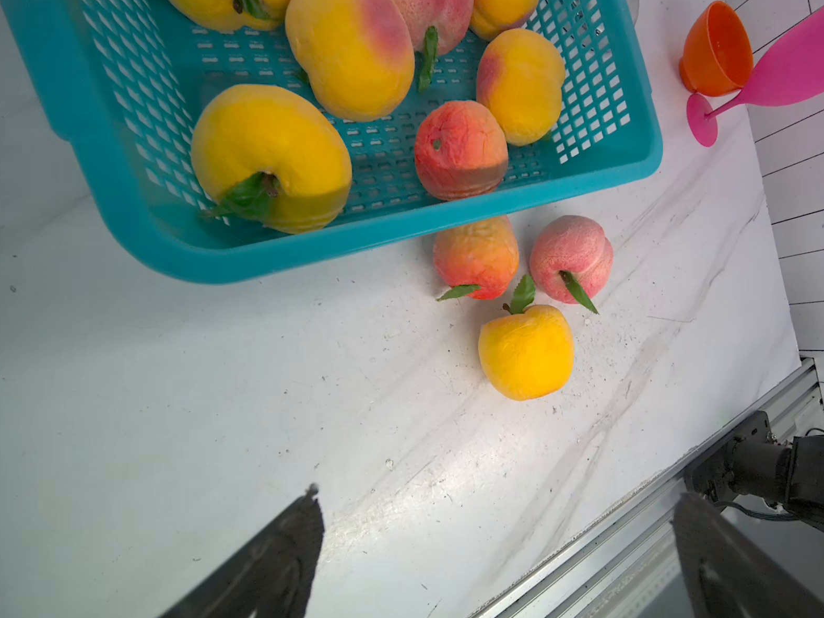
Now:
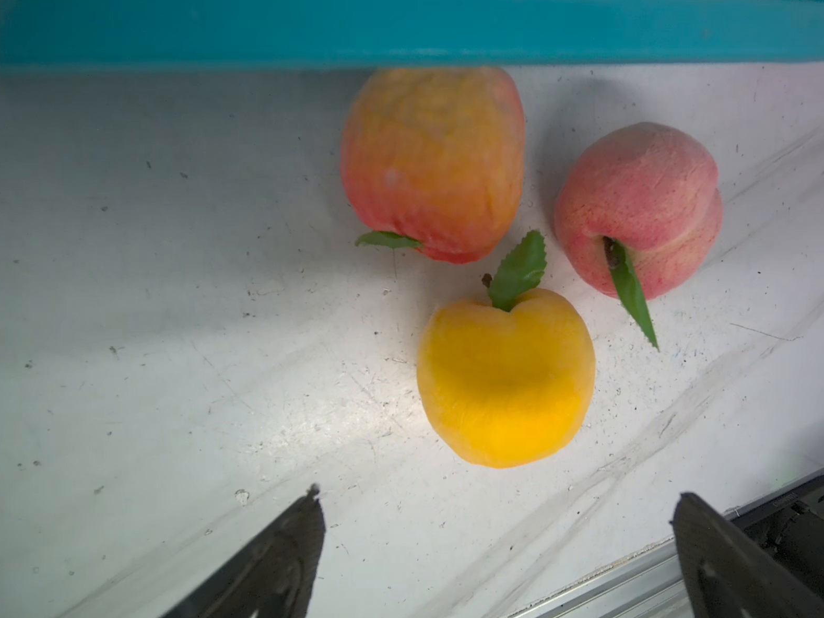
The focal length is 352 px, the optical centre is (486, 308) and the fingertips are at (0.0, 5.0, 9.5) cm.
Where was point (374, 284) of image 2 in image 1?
[445, 322]
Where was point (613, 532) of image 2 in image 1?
[615, 473]
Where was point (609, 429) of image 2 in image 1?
[592, 395]
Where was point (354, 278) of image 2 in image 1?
[434, 321]
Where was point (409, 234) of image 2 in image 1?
[476, 282]
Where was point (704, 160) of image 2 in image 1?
[595, 226]
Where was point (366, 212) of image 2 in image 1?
[455, 276]
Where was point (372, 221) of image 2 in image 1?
[457, 280]
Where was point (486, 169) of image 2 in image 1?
[507, 247]
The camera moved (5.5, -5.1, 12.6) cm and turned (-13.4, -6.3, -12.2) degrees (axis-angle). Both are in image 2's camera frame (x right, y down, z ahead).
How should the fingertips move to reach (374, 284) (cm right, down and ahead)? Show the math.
Same point in image 1: (445, 322)
Lens distortion: small
Without the rotation = (445, 322) rotated by (13.4, 6.3, 12.2) degrees = (490, 234)
Shift in x = 490 - 374 = 116 px
Pixels from centre = 490 - 486 = 4 px
Depth = (focal length * move right - pixels from centre * move ahead) / shift = (352 * 5.5 - 4 * 12.6) / 116 = (1936 - 50.4) / 116 = 1885.6 / 116 = 16.3 cm
Right of the camera = (x - centre x) * depth / focal length = (374 - 486) * 16.3 / 352 = -5.2 cm
Down from the camera = (y - centre y) * depth / focal length = (284 - 308) * 16.3 / 352 = -1.1 cm
From the fingertips = (right, down, depth) - fingertips = (-5.2, -1.1, 16.3) - (0.0, 5.0, 9.5) = (-5.2, -6.1, 6.8) cm
Between the fingers? no
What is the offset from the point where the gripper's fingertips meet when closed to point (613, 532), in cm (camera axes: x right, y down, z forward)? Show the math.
Same point in image 1: (615, 473)
Lens distortion: small
Without the rotation = (615, 473) rotated by (13.4, 6.3, 12.2) degrees = (619, 412)
Shift in y = 412 - 532 = -120 px
Pixels from centre = 412 - 308 = 104 px
Depth = (focal length * move down - pixels from centre * move ahead) / shift = (352 * (-5.1) - 104 * 12.6) / (-120) = (-1795.2 - 1310.4) / (-120) = -3105.6 / (-120) = 25.9 cm
Right of the camera ≈ 9.3 cm
Down from the camera ≈ 15.4 cm
From the fingertips = (right, down, depth) - fingertips = (9.3, 15.4, 25.9) - (0.0, 5.0, 9.5) = (9.3, 10.4, 16.4) cm
Between the fingers? no
